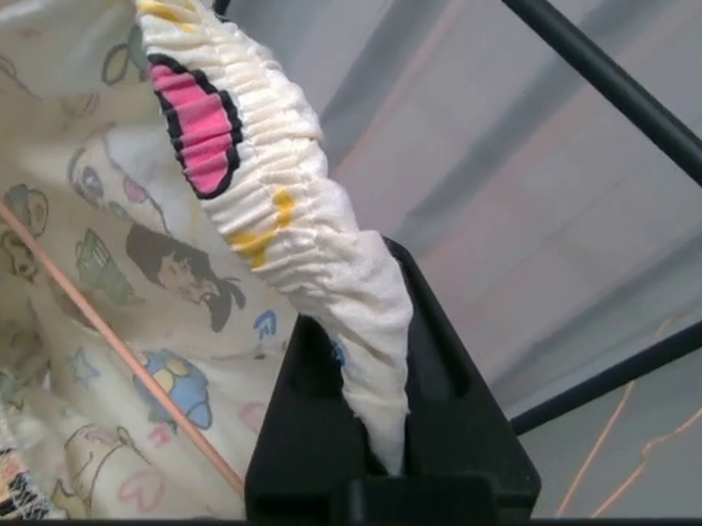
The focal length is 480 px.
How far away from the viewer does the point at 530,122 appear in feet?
3.744

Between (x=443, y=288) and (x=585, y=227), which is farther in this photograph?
(x=443, y=288)

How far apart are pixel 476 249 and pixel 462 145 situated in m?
0.275

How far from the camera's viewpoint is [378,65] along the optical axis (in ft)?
4.349

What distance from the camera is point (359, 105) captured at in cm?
139.7

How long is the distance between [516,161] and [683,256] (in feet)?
1.317

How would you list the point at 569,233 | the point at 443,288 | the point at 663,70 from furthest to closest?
the point at 443,288 → the point at 569,233 → the point at 663,70

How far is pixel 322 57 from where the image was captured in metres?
1.421

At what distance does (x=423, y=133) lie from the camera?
4.303 feet

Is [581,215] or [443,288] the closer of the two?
[581,215]

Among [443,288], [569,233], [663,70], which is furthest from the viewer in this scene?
[443,288]

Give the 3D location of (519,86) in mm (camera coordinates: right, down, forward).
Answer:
(392, -413, 1135)

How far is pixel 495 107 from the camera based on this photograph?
3.878 ft

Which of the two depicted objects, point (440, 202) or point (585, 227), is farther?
point (440, 202)

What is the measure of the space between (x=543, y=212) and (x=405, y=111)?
0.458 m

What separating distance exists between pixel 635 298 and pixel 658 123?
2.170ft

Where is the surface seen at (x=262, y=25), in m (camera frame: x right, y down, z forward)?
(-0.289, -0.770, 1.518)

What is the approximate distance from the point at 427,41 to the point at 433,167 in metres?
0.323

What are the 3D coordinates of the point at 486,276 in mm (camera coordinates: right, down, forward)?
(357, 36, 1297)

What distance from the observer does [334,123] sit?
142.5 centimetres

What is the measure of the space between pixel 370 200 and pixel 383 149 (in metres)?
0.160

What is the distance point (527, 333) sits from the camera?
4.095 feet

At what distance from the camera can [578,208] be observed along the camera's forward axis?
3.686 feet
